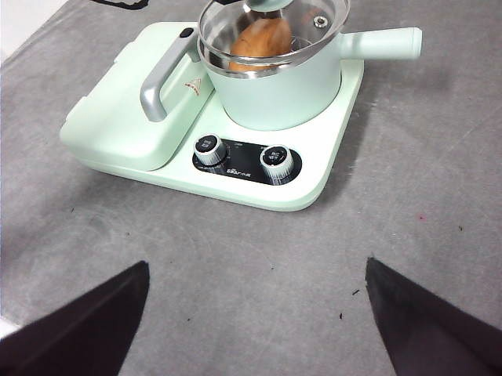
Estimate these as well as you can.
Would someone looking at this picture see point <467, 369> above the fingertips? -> No.
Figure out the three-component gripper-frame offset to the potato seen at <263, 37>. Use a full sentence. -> Seen from the gripper's frame, the fingertips reach the potato seen at <263, 37> by moving 0.2 in to the right, 3.3 in up and 12.0 in forward.
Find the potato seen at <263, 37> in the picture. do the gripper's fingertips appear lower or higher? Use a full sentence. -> In the picture, the gripper's fingertips appear lower than the potato seen at <263, 37>.
